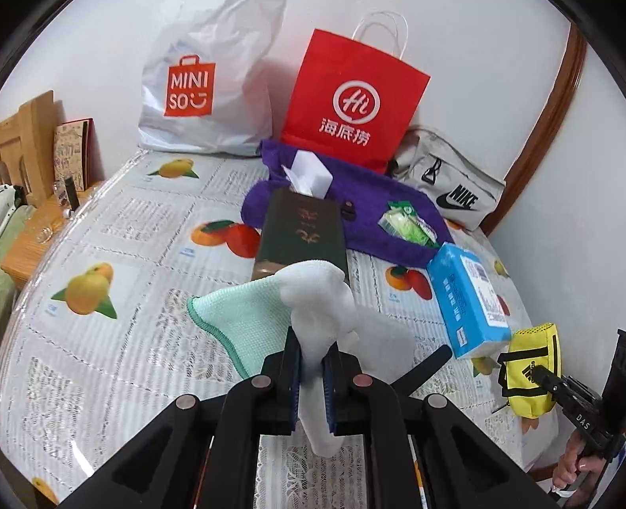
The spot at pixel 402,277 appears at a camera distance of 321mm.
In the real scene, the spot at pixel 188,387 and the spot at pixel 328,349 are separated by 128mm, point to point.
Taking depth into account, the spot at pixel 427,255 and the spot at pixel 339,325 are 284mm apart.
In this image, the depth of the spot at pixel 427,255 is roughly 336mm.
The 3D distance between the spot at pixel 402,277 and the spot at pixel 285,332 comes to 253mm.
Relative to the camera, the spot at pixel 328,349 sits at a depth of 98mm.
